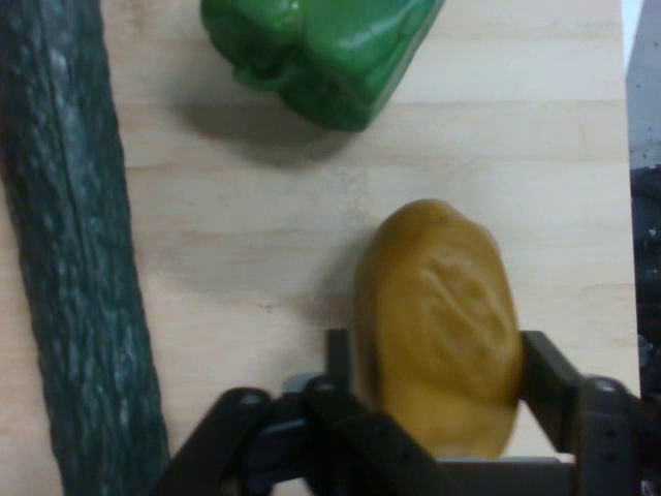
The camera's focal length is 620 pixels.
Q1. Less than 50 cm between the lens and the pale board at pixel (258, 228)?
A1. Yes

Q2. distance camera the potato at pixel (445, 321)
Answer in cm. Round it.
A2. It's roughly 16 cm from the lens.

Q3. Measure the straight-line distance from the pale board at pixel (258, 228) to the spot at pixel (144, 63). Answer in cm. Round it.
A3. Around 7 cm, point to point.

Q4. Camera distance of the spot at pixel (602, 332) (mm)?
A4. I'd say 245 mm.

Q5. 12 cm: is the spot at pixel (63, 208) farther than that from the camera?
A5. Yes

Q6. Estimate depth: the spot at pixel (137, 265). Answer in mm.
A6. Depth: 228 mm.

